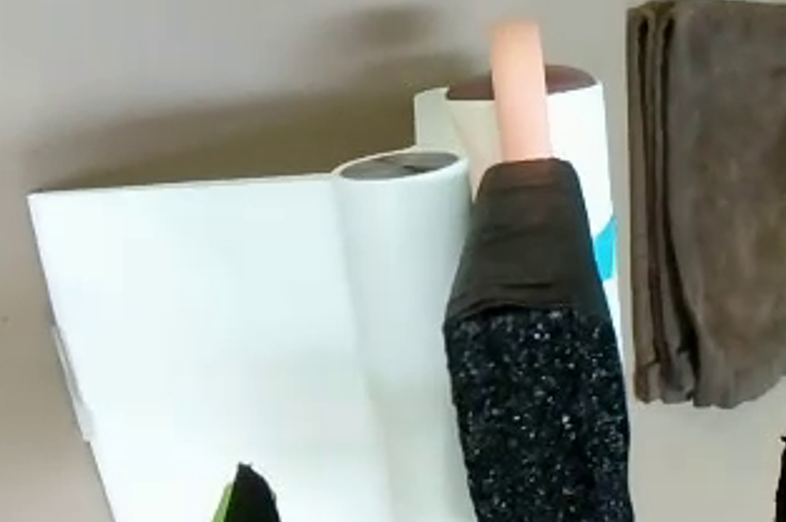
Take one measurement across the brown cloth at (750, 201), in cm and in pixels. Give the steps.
Physical size ≈ 16.4 cm
Edges: (750, 3), (750, 397)
Apparent size = 397 - 3 = 394 px
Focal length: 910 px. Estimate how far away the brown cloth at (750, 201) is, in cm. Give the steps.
Distance from the camera = focal length * physical size / apparent size = 910 * 16.4 / 394 = 37.9 cm
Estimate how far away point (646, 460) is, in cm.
36.4
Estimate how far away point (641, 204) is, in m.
0.332
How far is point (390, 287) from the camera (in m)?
0.161
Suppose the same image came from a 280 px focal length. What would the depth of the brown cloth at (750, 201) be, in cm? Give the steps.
Distance from the camera = focal length * physical size / apparent size = 280 * 16.4 / 394 = 11.7 cm
